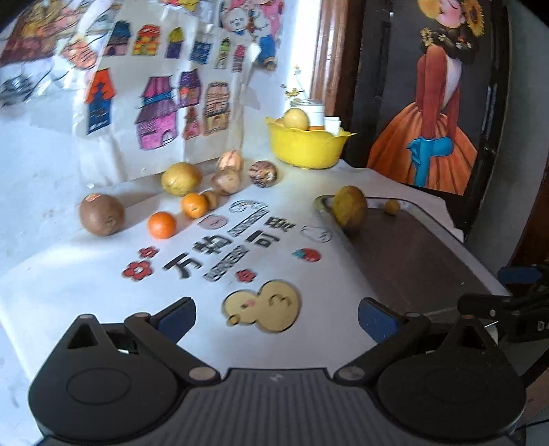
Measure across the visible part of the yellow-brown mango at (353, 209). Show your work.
True size ≈ 4.9 cm
Edge pixels: (331, 202), (365, 213)
Size in the image = √((365 − 331)² + (213 − 202)²) = 36 px
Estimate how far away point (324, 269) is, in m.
0.26
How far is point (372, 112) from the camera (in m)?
0.79
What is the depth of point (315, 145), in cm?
51.4
